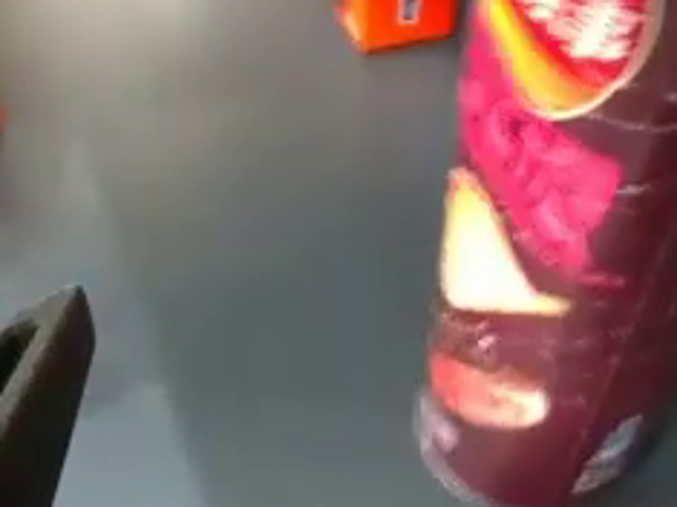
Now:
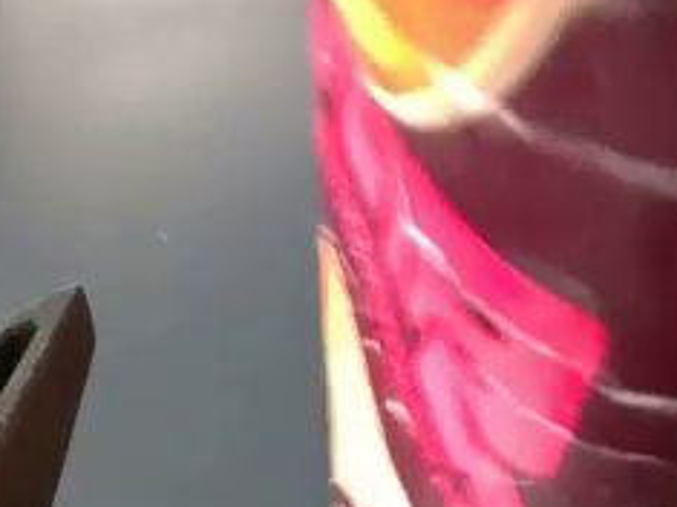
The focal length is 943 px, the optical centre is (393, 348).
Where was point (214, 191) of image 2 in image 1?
[275, 190]
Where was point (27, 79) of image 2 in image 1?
[130, 120]
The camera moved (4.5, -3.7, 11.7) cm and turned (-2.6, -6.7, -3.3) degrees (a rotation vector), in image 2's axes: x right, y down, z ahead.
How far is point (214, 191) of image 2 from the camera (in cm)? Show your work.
Match in image 1: (275, 190)
Lens distortion: small
With the camera's turn undone = (275, 190) rotated by (2.6, 6.7, 3.3) degrees = (396, 144)
Parallax in x = 396 - 214 = 182 px
Pixels from centre = 396 - 393 = 3 px
Depth = (focal length · move right - pixels from centre · move ahead) / parallax = (943 · 4.5 - 3 · 11.7) / 182 = (4243.5 - 35.1) / 182 = 4208.4 / 182 = 23.1 cm
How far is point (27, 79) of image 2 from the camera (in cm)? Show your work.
Match in image 1: (130, 120)
Lens distortion: small
With the camera's turn undone = (130, 120) rotated by (2.6, 6.7, 3.3) degrees = (258, 69)
Parallax in x = 258 - 27 = 231 px
Pixels from centre = 258 - 393 = -135 px
Depth = (focal length · move right - pixels from centre · move ahead) / parallax = (943 · 4.5 - (-135) · 11.7) / 231 = (4243.5 - (-1579.5)) / 231 = 5823 / 231 = 25.2 cm
